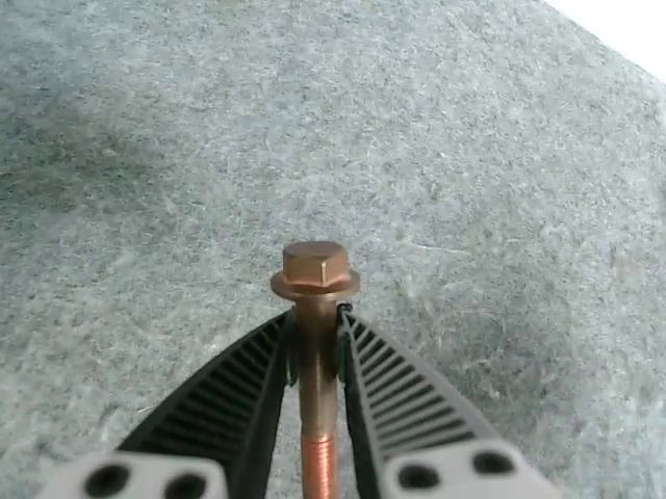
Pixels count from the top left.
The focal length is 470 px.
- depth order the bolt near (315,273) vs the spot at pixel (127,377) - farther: the spot at pixel (127,377)
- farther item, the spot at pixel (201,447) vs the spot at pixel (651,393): the spot at pixel (651,393)
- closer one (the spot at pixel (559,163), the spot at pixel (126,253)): the spot at pixel (126,253)
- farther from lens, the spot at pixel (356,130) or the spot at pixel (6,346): the spot at pixel (356,130)
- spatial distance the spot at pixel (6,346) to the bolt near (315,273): 17.2 centimeters
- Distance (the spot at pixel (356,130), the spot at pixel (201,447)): 24.0 centimeters
